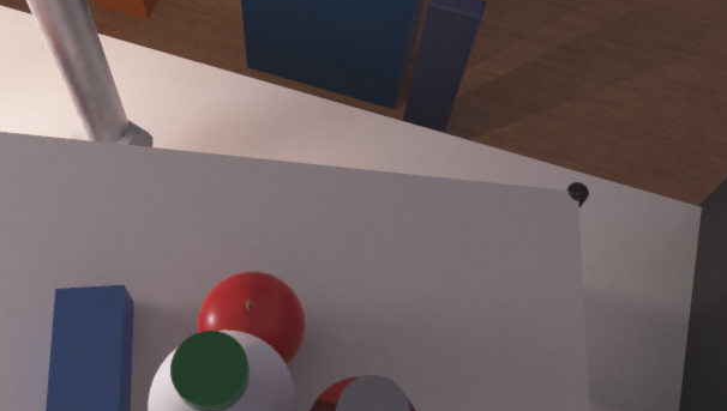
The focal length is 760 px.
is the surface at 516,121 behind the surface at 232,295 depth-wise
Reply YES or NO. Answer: YES
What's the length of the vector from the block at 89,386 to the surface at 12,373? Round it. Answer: approx 7 cm
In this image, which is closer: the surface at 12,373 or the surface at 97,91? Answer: It looks like the surface at 12,373 is nearer.
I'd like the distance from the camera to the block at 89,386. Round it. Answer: Somewhere near 44 cm.
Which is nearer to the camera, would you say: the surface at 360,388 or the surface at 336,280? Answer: Pretty sure it's the surface at 360,388.
